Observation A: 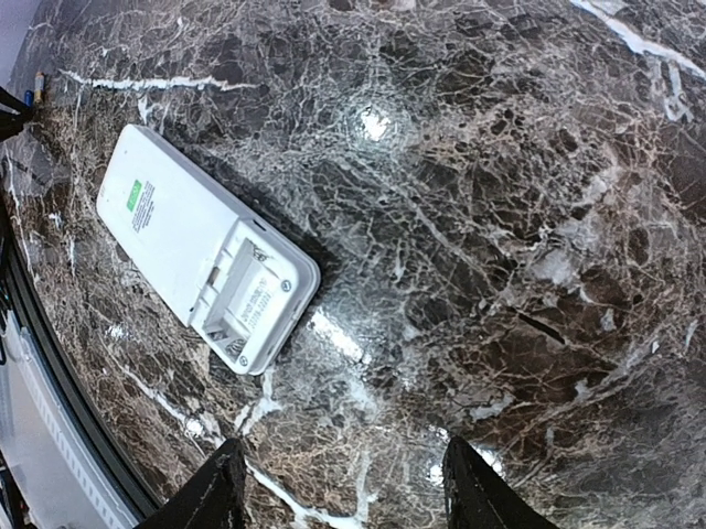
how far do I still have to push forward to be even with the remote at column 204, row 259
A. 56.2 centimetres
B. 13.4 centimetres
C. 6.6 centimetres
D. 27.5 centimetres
C
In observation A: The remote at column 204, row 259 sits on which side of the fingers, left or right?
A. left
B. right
A
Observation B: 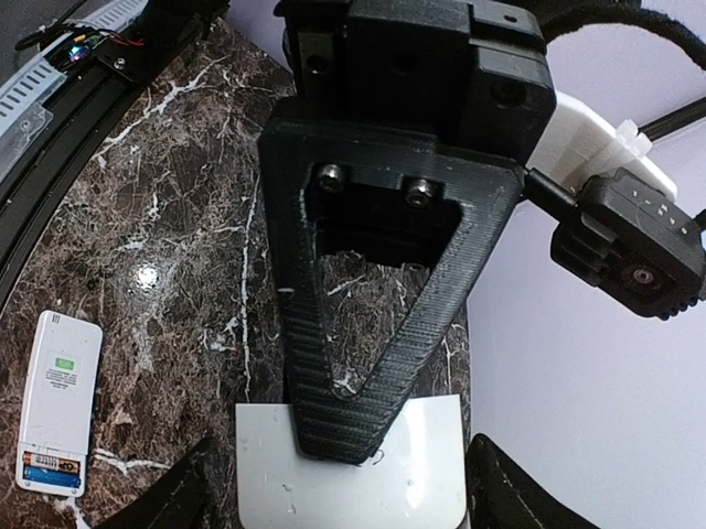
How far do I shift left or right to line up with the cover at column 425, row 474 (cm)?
Right 1.8 centimetres.
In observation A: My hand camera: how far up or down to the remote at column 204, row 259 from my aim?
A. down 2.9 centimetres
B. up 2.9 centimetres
B
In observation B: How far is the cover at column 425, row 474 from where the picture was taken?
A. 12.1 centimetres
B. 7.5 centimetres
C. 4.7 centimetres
B
